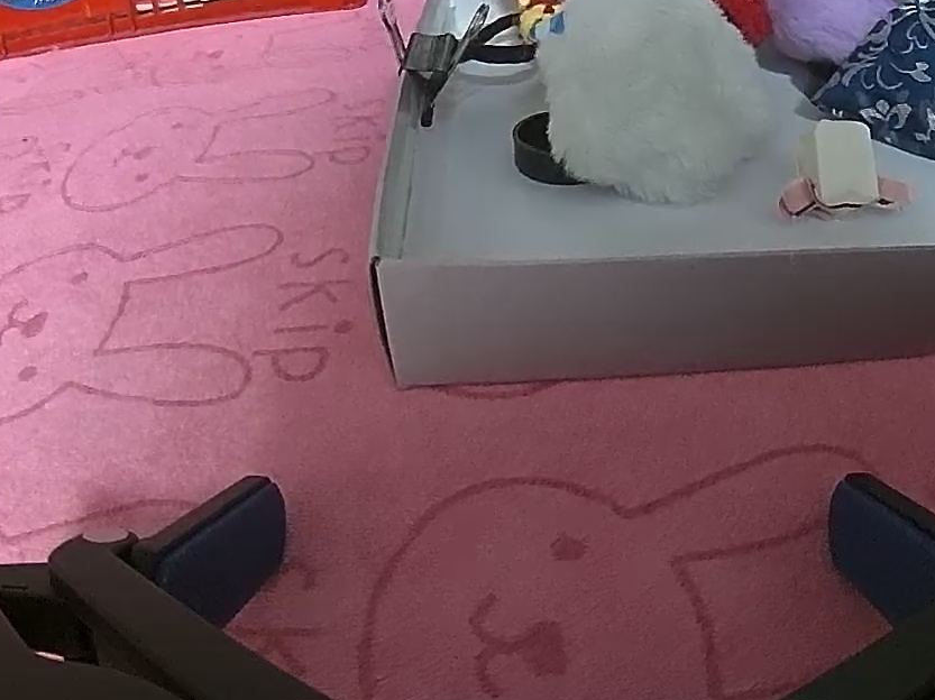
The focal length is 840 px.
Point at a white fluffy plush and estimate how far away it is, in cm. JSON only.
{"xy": [656, 88], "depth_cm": 23.1}
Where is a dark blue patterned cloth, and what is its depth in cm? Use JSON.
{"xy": [905, 82], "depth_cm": 27.2}
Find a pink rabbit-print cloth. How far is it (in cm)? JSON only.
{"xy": [94, 300], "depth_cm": 21.8}
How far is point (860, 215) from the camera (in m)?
0.241
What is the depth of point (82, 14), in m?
0.410
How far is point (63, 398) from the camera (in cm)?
18.5
